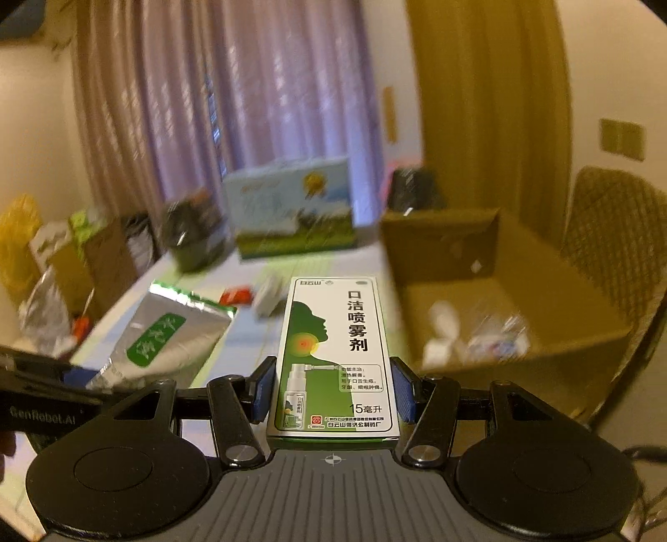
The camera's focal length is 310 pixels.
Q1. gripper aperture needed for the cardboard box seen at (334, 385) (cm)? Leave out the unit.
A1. 4.8

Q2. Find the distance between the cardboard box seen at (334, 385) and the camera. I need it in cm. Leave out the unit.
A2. 12.1

